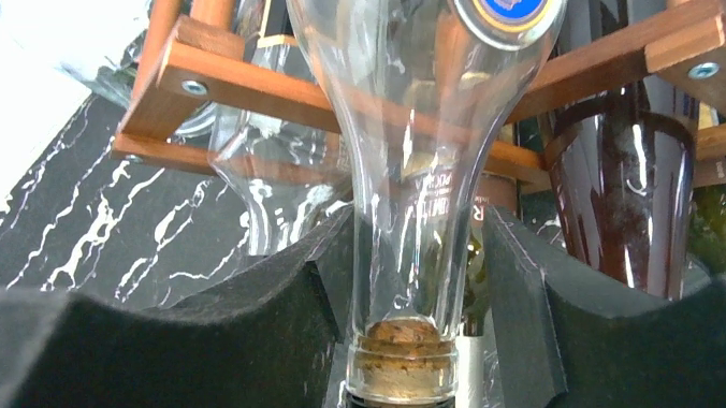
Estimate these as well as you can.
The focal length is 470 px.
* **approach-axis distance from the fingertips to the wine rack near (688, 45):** 1.9 centimeters
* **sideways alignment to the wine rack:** 7.2 centimeters to the right
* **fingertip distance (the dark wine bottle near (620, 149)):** 9.4 centimeters
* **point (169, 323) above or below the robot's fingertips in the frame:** below
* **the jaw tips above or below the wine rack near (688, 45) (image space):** below
